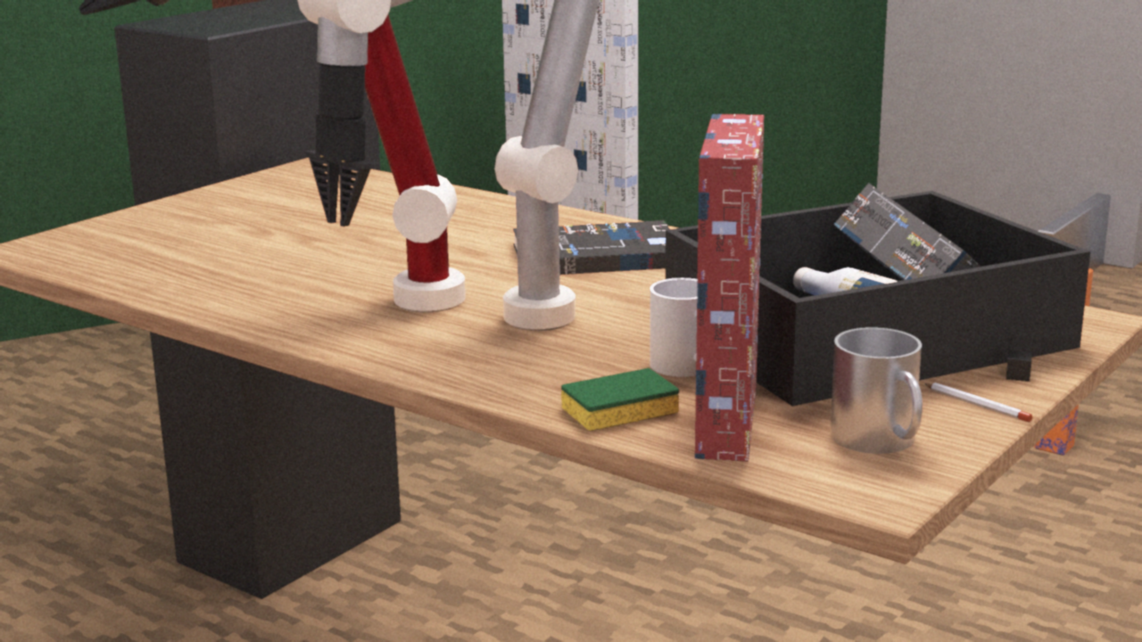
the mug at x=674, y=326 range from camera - 1.73 m
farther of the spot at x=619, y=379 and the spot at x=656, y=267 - The spot at x=656, y=267
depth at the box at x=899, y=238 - 1.85 m
